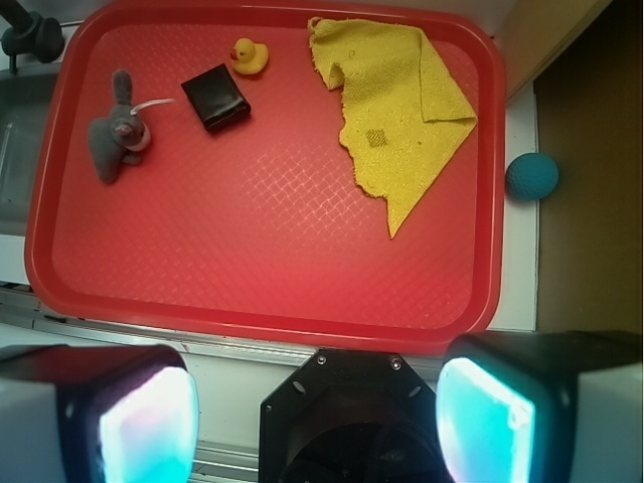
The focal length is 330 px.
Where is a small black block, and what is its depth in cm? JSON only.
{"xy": [216, 96], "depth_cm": 28.3}
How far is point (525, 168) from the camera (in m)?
0.270
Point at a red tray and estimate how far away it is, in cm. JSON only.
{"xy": [61, 272], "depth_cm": 29.9}
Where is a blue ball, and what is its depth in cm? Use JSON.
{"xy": [532, 176], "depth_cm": 26.8}
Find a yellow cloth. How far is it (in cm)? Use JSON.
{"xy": [398, 111], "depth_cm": 29.5}
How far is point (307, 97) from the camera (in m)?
0.302
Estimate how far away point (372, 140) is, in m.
0.293
